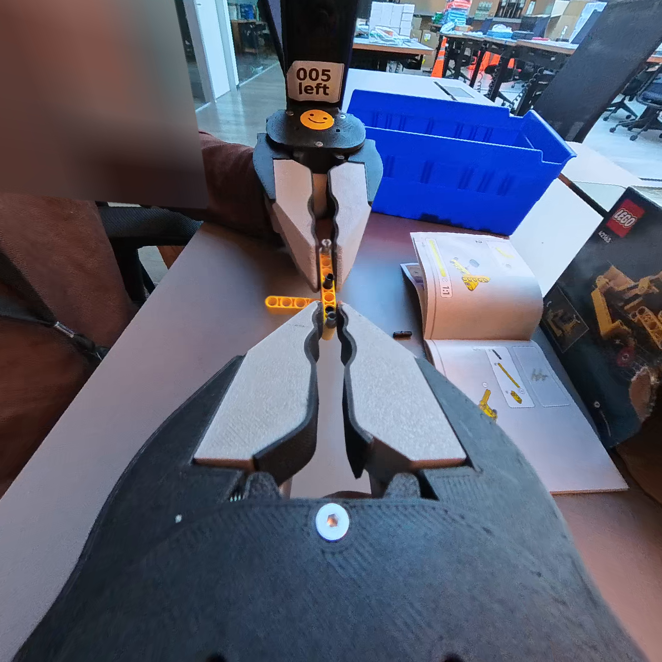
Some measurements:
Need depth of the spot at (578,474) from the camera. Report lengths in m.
0.179 m.
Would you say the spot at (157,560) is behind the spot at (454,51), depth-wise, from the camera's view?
no
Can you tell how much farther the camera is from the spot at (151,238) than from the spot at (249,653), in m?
My estimate is 0.380 m.
